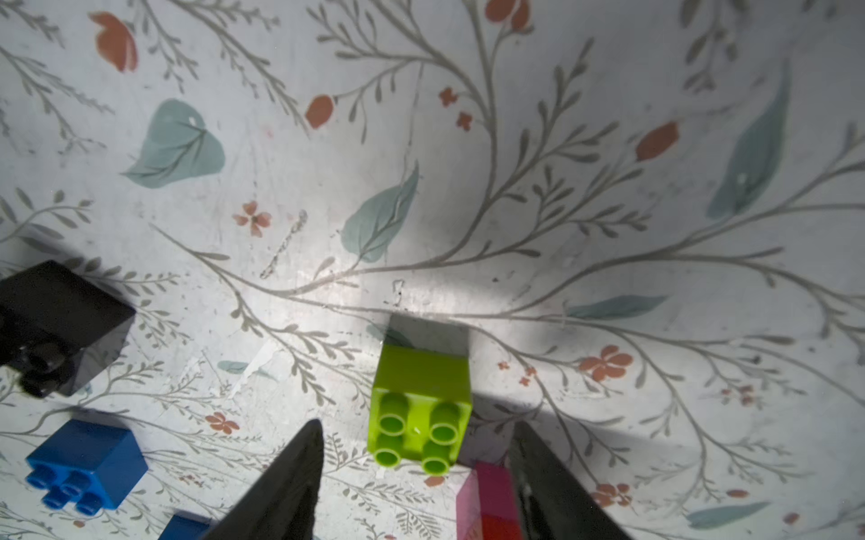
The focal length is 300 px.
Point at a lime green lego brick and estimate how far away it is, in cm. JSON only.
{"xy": [421, 406], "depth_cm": 9.5}
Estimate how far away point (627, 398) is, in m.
0.112
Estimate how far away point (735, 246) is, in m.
0.084
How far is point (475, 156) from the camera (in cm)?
8.0
